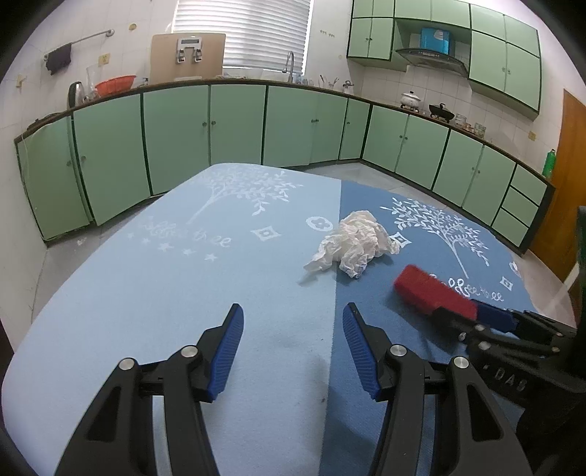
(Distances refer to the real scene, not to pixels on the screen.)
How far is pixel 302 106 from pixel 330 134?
453 mm

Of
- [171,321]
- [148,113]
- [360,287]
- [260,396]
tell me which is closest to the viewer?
[260,396]

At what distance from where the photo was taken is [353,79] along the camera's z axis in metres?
2.23

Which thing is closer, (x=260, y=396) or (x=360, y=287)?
(x=260, y=396)

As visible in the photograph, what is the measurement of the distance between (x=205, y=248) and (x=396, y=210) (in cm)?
27.5

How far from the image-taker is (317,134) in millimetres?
1795

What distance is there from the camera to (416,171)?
192.7 centimetres

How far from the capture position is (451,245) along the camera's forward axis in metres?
0.26

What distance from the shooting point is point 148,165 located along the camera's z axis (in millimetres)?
1088

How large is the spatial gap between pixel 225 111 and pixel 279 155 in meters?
0.60

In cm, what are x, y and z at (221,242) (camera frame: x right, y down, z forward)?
(-7.3, -0.7, 22.0)

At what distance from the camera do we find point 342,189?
13.89 inches

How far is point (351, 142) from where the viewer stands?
2.13 m

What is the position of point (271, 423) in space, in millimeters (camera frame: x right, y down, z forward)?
(-12, 99, 99)

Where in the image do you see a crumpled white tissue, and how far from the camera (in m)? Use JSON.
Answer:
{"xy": [355, 243], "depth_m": 0.192}

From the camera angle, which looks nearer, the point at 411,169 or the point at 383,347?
the point at 383,347

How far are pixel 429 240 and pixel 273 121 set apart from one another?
1.56 m

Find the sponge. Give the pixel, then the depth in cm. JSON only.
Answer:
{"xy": [434, 293], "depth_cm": 15.5}

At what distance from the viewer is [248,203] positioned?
289mm
